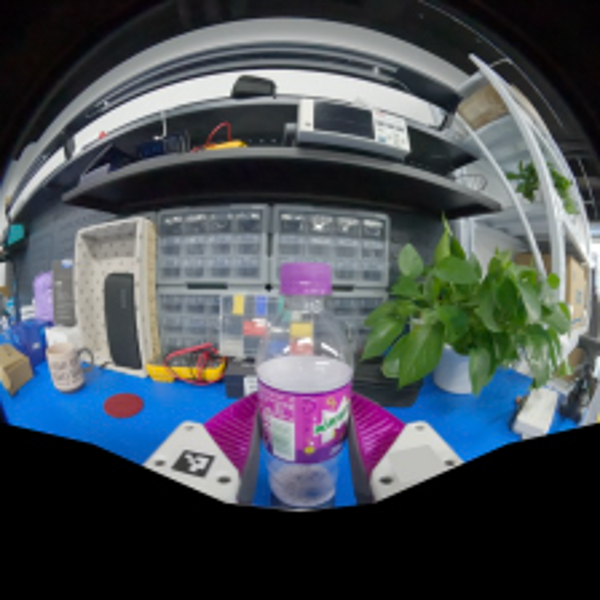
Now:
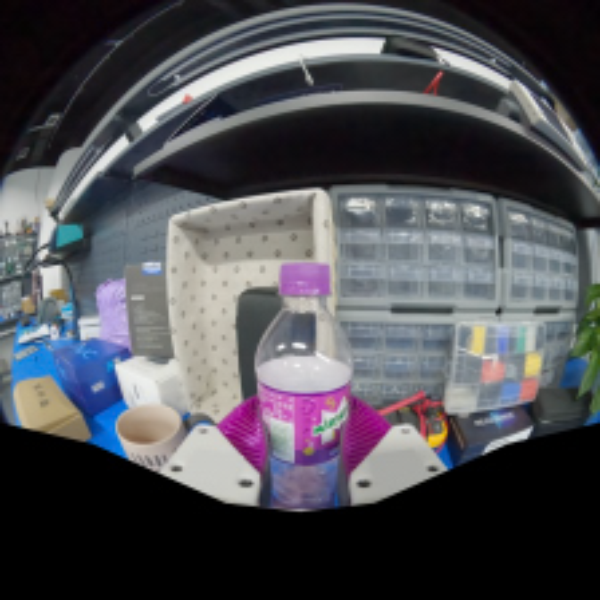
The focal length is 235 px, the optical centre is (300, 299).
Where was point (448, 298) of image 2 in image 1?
[222, 278]
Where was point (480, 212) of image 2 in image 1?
[252, 218]
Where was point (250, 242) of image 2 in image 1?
[116, 246]
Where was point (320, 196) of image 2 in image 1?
[140, 222]
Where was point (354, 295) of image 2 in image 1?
[167, 278]
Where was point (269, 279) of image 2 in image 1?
[124, 269]
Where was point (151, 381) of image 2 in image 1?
[64, 335]
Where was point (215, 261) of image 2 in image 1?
[100, 258]
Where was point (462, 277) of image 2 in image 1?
[233, 264]
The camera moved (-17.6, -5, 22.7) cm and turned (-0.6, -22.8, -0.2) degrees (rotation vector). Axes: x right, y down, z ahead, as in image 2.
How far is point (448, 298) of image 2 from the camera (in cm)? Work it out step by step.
Same point in image 1: (222, 278)
Lens distortion: too large to triangulate
Estimated depth ≈ 29.0 cm
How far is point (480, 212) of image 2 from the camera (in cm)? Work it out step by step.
Same point in image 1: (252, 218)
Lens distortion: too large to triangulate
Estimated depth ≈ 25.0 cm
